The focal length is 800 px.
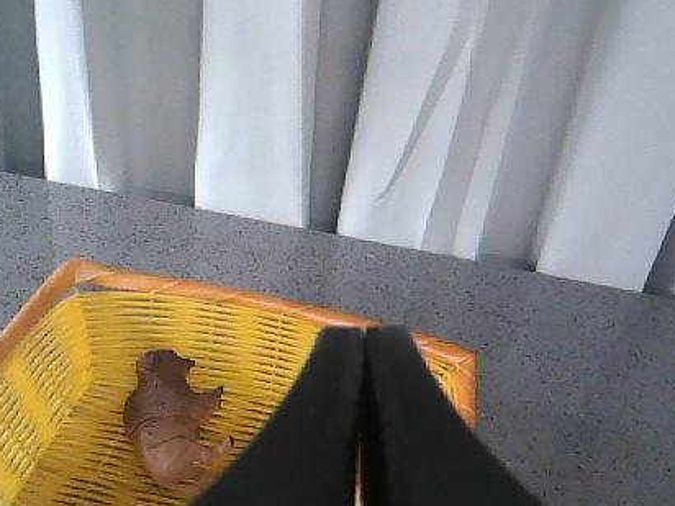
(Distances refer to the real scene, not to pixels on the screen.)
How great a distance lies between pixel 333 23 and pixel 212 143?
15.1cm

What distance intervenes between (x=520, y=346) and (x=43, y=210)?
0.42 m

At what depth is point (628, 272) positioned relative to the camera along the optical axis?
0.71 meters

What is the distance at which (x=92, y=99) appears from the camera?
668mm

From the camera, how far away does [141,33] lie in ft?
2.15

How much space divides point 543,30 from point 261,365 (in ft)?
1.06

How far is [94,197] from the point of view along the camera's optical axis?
72.6cm

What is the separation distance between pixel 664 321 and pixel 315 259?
306 mm

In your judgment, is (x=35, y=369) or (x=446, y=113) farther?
(x=446, y=113)

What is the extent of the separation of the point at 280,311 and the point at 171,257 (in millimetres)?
169

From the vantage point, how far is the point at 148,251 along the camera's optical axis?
0.68 m

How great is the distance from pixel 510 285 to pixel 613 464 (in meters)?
0.18

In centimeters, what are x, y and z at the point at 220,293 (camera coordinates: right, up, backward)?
(-7.9, -2.7, -55.3)

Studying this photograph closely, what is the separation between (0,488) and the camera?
47.5 cm

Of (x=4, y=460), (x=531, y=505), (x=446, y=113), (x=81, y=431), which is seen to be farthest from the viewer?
(x=446, y=113)

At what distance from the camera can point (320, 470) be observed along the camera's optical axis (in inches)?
3.05

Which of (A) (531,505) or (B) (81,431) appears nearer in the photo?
(A) (531,505)

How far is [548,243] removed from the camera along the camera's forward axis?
708 mm

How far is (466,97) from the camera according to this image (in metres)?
0.62

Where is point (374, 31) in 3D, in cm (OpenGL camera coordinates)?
(2.8, 16.9, -60.4)

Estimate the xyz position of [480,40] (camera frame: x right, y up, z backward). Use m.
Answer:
(0.106, 0.157, -0.584)

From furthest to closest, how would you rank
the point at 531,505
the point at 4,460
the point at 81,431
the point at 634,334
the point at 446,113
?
the point at 634,334, the point at 446,113, the point at 81,431, the point at 4,460, the point at 531,505

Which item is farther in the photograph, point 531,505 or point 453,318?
point 453,318
